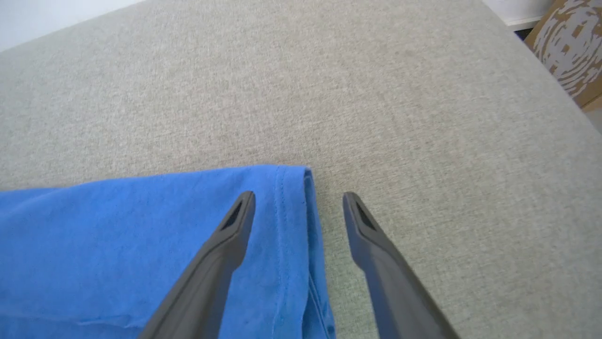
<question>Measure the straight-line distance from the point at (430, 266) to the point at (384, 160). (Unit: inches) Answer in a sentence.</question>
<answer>The straight-line distance between the point at (430, 266) and the point at (384, 160) is 2.9 in.</answer>
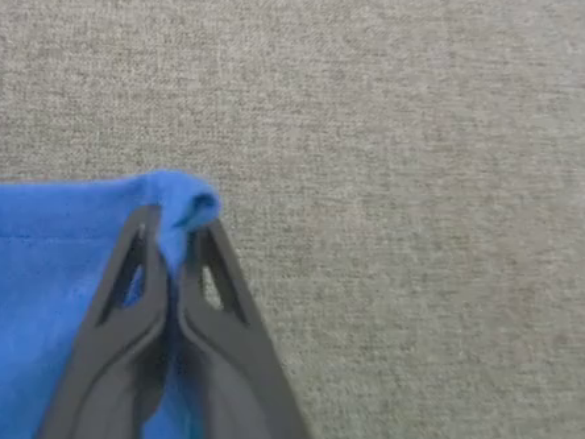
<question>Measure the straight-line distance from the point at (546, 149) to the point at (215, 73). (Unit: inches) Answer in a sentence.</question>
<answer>The straight-line distance between the point at (546, 149) and the point at (215, 73) is 3.8 in.</answer>
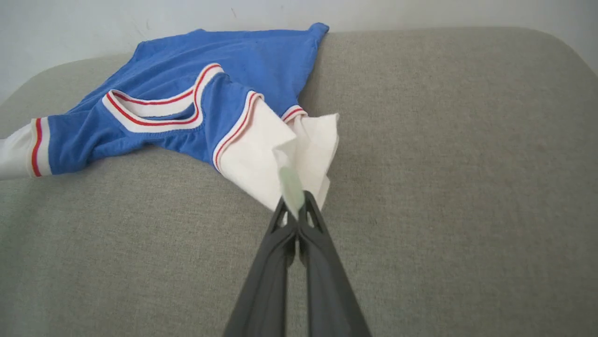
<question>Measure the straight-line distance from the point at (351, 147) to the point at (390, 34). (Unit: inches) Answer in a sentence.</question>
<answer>The straight-line distance between the point at (351, 147) and the point at (390, 34) is 9.1 in.</answer>
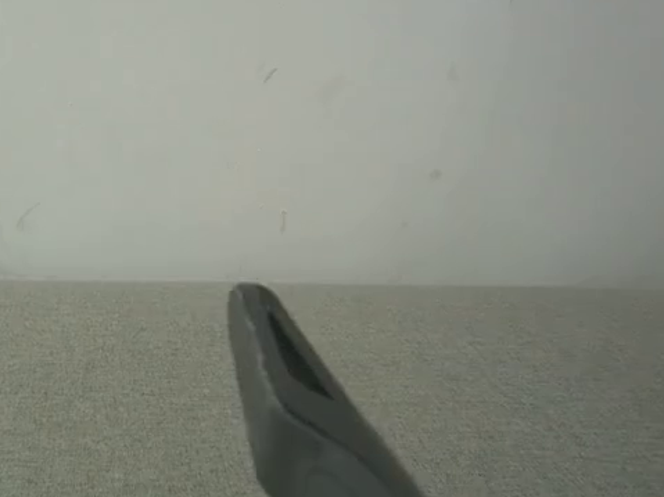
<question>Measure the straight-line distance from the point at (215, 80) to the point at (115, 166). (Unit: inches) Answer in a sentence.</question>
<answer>The straight-line distance between the point at (215, 80) and the point at (115, 166) is 4.4 in.</answer>
